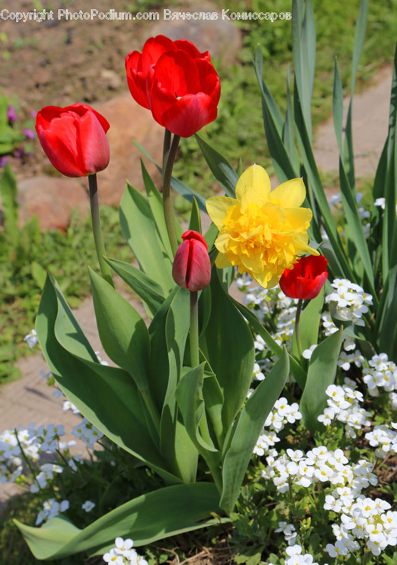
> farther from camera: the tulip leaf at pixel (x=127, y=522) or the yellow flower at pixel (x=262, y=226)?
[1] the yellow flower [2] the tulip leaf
[2] the tulip leaf
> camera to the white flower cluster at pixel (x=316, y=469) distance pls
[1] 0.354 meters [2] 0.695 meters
[2] 0.695 meters
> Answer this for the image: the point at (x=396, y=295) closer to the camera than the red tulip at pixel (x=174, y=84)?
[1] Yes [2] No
[2] No
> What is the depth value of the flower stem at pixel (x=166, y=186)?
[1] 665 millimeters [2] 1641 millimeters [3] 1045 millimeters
[1] 665 millimeters
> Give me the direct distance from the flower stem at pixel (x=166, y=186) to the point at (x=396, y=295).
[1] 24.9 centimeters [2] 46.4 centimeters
[1] 24.9 centimeters
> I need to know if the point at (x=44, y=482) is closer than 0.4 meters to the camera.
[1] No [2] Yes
[1] No
